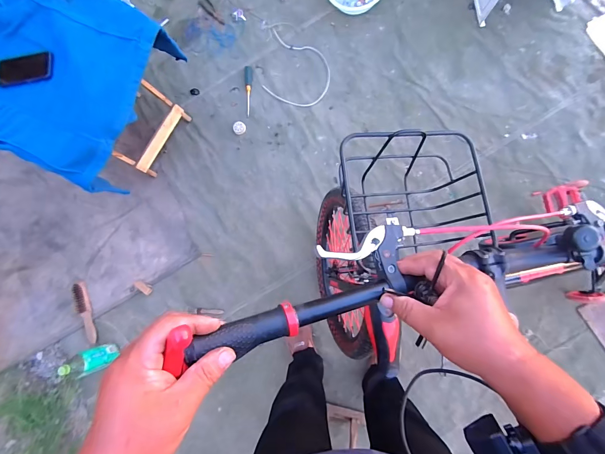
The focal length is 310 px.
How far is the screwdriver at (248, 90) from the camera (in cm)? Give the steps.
Edges: (248, 65), (248, 117)
Physical size across the line of sight ≈ 21.3 cm
Size in pixels = 117 - 65 = 52 px
Distance = focal length × physical size / size in pixels = 310 × 21.3 / 52 = 127.0 cm
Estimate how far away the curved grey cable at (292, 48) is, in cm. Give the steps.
Edges: (285, 23), (285, 103)
Physical size across the line of sight ≈ 33.2 cm
Size in pixels = 103 - 23 = 80 px
Distance = focal length × physical size / size in pixels = 310 × 33.2 / 80 = 128.7 cm
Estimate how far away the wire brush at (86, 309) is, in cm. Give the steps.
Edges: (77, 281), (92, 344)
Physical size across the line of sight ≈ 26.3 cm
Size in pixels = √((92 - 77)² + (344 - 281)²) = 65 px
Distance = focal length × physical size / size in pixels = 310 × 26.3 / 65 = 125.4 cm
